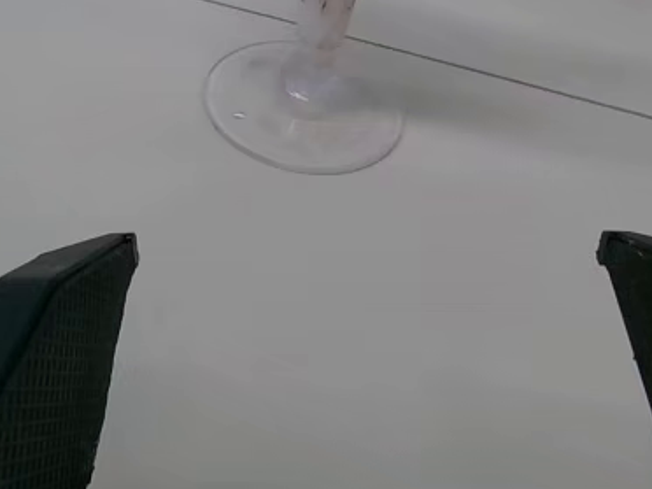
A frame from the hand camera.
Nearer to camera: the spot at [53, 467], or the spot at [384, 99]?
the spot at [53, 467]
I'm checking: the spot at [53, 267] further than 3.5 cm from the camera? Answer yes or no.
yes
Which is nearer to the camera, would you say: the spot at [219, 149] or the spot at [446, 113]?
the spot at [219, 149]
